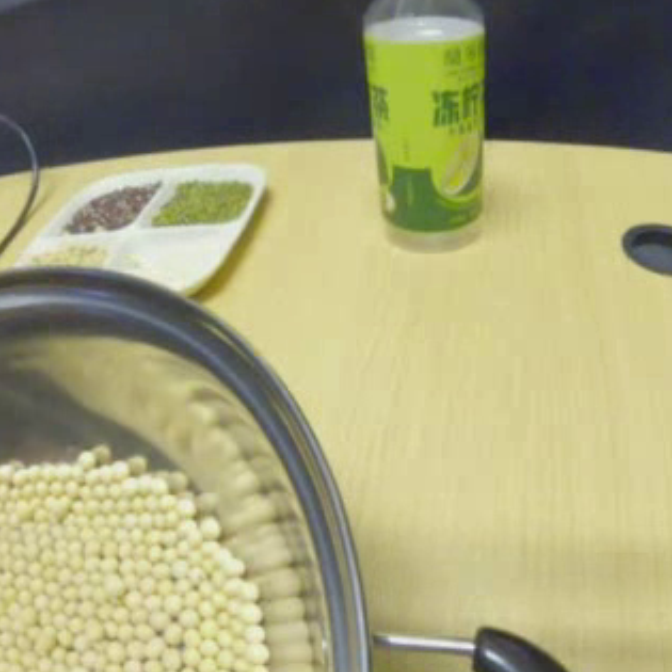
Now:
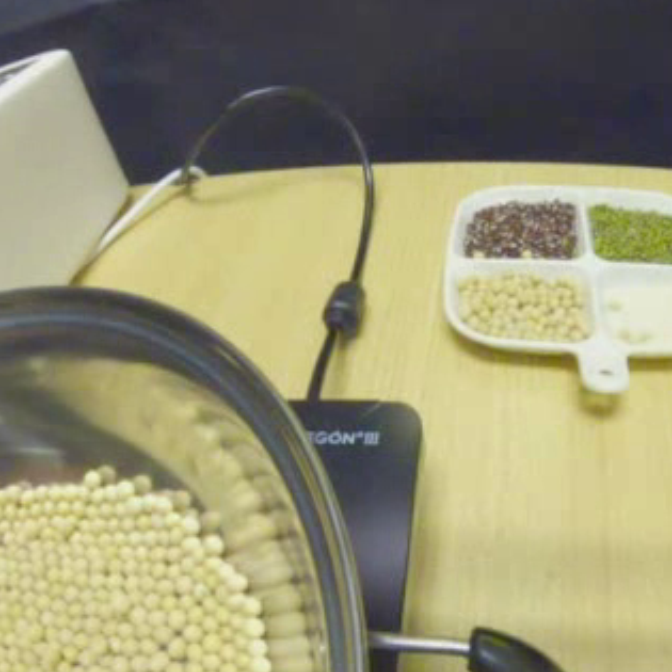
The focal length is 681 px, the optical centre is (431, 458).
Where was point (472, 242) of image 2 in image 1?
[68, 223]
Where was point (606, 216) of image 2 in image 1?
[189, 190]
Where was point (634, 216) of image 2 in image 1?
[211, 187]
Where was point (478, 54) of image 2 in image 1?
[160, 62]
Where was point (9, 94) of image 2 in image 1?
out of view
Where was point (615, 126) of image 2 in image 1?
[285, 110]
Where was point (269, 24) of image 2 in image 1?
[8, 57]
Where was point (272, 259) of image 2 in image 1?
out of view
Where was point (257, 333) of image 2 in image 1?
out of view
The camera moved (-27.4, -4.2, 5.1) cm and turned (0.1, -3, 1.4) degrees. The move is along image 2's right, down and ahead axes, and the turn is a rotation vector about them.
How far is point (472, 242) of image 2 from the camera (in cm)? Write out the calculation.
Same point in image 1: (68, 223)
Lens distortion: too large to triangulate
Depth by eye ≈ 38.7 cm
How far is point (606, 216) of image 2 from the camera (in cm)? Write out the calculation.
Same point in image 1: (189, 190)
Lens distortion: too large to triangulate
Depth by eye ≈ 39.7 cm
